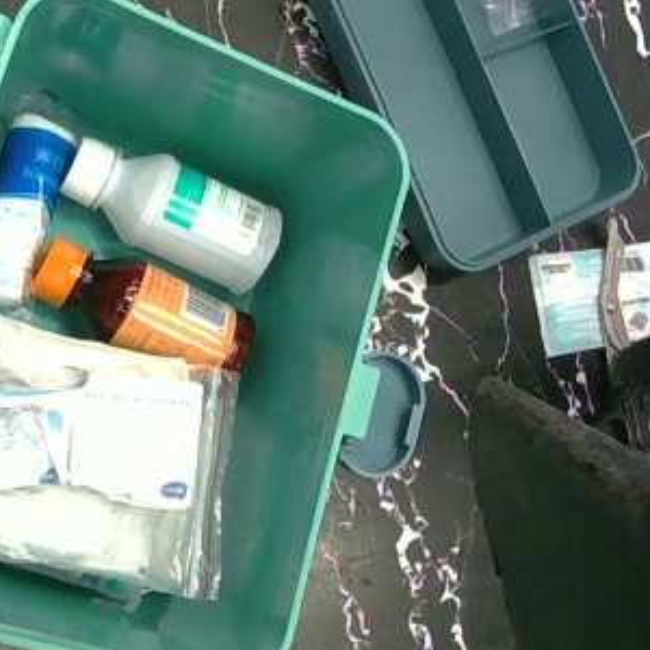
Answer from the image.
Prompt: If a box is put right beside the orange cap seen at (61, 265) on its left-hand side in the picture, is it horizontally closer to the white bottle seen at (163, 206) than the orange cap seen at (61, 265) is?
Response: no

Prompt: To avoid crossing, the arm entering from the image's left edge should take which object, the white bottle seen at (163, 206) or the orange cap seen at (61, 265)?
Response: the orange cap

